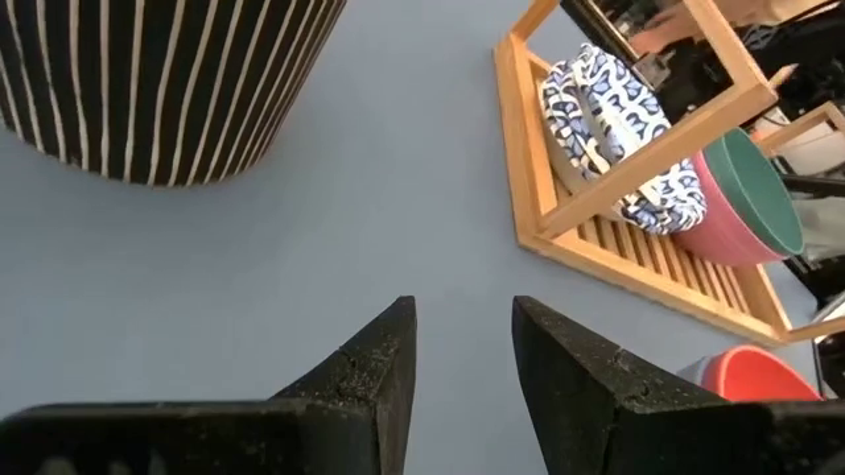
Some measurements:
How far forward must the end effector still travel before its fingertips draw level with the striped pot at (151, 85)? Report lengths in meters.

0.054 m forward.

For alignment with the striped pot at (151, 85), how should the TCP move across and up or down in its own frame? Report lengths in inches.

Shift 4.0 in left and 2.2 in up.

